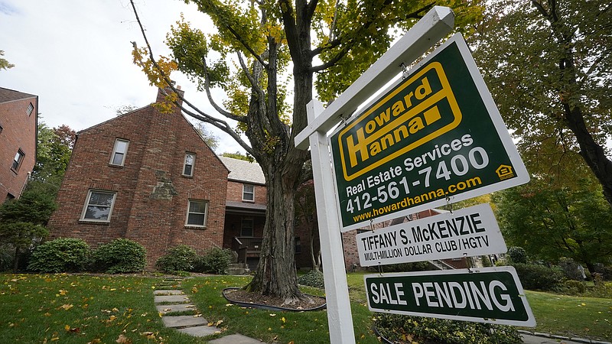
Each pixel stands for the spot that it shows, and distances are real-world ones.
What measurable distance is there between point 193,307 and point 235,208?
1144 centimetres

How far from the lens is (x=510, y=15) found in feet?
25.3

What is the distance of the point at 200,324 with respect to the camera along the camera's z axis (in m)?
4.17

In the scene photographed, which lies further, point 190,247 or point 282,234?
point 190,247

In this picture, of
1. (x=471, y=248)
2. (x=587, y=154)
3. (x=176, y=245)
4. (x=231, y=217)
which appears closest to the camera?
(x=471, y=248)

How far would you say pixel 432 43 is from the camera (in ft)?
5.11

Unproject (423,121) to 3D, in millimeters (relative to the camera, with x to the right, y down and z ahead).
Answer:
(655, -284, 1416)

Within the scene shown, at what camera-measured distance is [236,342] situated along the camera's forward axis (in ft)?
11.4

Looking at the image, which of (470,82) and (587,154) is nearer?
(470,82)

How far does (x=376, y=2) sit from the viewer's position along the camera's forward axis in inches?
189

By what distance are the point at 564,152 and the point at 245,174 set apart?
681 inches

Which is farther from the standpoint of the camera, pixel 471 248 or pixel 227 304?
pixel 227 304

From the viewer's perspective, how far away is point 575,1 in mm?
6051

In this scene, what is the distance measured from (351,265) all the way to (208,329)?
14498 millimetres

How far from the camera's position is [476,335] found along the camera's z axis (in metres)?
4.29

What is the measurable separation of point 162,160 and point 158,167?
41 cm

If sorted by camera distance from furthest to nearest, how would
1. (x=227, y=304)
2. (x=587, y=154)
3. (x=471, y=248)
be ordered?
1. (x=587, y=154)
2. (x=227, y=304)
3. (x=471, y=248)

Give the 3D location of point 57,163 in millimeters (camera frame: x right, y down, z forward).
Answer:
(-26316, -852, 26906)

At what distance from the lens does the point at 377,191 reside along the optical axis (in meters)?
1.63

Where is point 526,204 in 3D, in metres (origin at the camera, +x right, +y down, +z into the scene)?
(13.01, 1.92, 14.96)

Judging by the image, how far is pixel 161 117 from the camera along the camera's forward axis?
14.6m

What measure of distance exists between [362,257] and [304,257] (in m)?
17.8

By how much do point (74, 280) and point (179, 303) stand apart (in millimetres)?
4055
